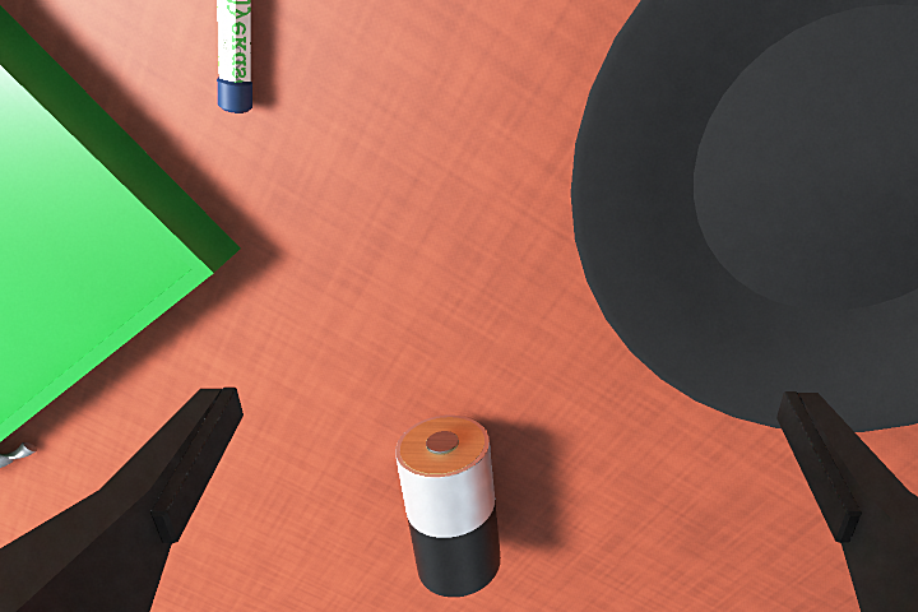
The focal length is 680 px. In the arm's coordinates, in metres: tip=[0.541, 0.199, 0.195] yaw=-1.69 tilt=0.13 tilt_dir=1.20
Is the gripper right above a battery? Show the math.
Battery: pixel (450, 504)
Spot straight below the gripper: (556, 200)
Error right in the image ≈ -0.030 m
Error up in the image ≈ -0.100 m
Image right, in the arm's axes = (cos(yaw), sin(yaw)) = (cos(-1.69), sin(-1.69)) = (-0.119, -0.993)
Image up, in the arm's axes = (-sin(yaw), cos(yaw)) = (0.993, -0.119)
Move = error right * image right + error up * image up = -0.030 * (-0.119, -0.993) + (-0.100) * (0.993, -0.119) = (-0.096, 0.042) m
Goal = tip + move = (0.541, 0.199) + (-0.096, 0.042) = (0.445, 0.241) m
Length of the move = sqrt((-0.096)^2 + 0.042^2) = 0.105 m
Lined up (within 0.02 m)? 0.105 >= 0.02, so no
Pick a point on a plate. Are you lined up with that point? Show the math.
Plate: pixel (838, 200)
Spot straight below the gripper: (556, 200)
Error right in the image ≈ 0.081 m
Error up in the image ≈ 0.007 m
Image right, in the arm's axes = (cos(yaw), sin(yaw)) = (cos(-1.69), sin(-1.69)) = (-0.119, -0.993)
Image up, in the arm's axes = (-sin(yaw), cos(yaw)) = (0.993, -0.119)
Move = error right * image right + error up * image up = 0.081 * (-0.119, -0.993) + 0.007 * (0.993, -0.119) = (-0.003, -0.081) m
Goal = tip + move = (0.541, 0.199) + (-0.003, -0.081) = (0.538, 0.118) m
Length of the move = sqrt((-0.003)^2 + (-0.081)^2) = 0.081 m
Lined up (within 0.02 m)? 0.081 >= 0.02, so no
